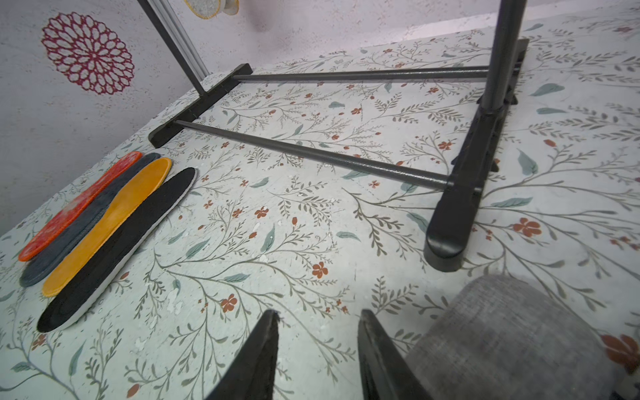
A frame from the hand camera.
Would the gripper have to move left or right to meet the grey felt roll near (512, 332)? Right for the grey felt roll near (512, 332).
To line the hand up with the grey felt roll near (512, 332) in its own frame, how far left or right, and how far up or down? It's 9.8 cm right and 2.0 cm down in the gripper's frame.
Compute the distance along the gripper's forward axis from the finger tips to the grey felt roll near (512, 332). 1.0 cm from the fingertips.
